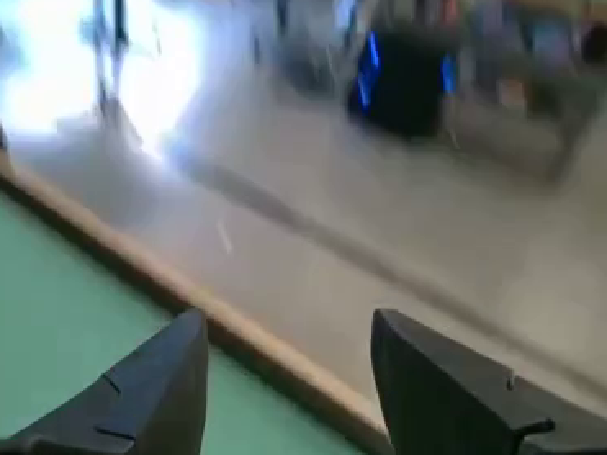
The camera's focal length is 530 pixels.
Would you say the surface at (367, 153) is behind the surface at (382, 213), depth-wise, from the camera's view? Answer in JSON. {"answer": true}
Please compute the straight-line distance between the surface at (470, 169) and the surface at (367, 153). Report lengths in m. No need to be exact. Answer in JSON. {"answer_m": 0.5}
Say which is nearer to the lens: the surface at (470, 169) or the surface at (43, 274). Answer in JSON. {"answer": "surface at (43, 274)"}
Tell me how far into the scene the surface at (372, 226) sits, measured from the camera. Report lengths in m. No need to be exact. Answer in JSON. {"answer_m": 2.2}
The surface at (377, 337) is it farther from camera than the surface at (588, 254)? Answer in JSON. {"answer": false}
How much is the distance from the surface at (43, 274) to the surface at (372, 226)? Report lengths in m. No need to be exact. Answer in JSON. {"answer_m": 1.8}
